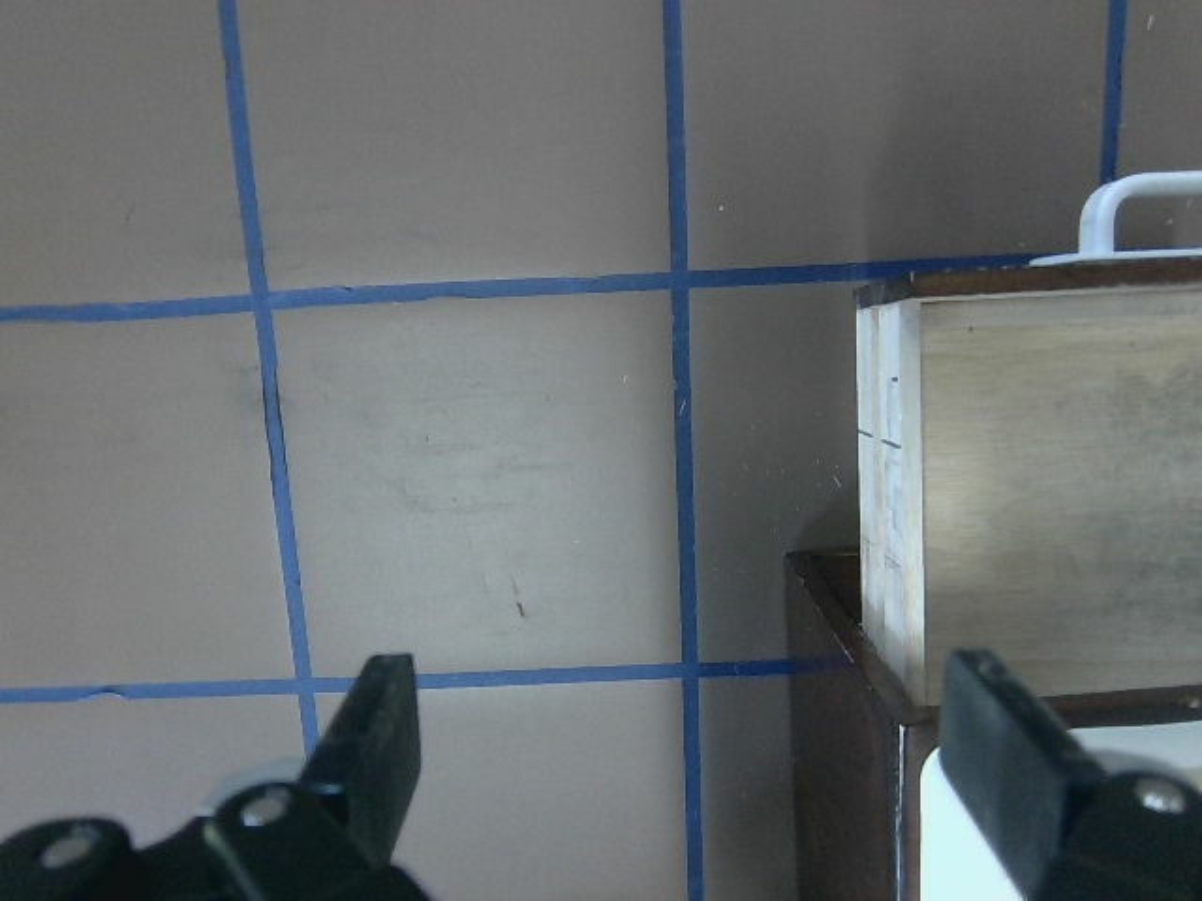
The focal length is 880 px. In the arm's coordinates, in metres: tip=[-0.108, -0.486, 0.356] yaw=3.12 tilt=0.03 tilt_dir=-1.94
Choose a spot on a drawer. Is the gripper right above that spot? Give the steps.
Drawer: at (1052, 488)
Spot straight below the gripper: (643, 409)
Offset right in the image ≈ 0.179 m
Offset up in the image ≈ -0.022 m
Image right, in the arm's axes = (cos(yaw), sin(yaw)) = (cos(3.12), sin(3.12)) = (-1.000, 0.022)
Image up, in the arm's axes = (-sin(yaw), cos(yaw)) = (-0.022, -1.000)
Move = offset right · image right + offset up · image up = 0.179 · (-1.000, 0.022) + (-0.022) · (-0.022, -1.000) = (-0.179, 0.026) m
New position = tip + move = (-0.108, -0.486) + (-0.179, 0.026) = (-0.287, -0.460) m
Distance to move = √((-0.179)² + 0.026²) = 0.181 m
Lined up (within 0.02 m)? 0.181 ≥ 0.02, so no
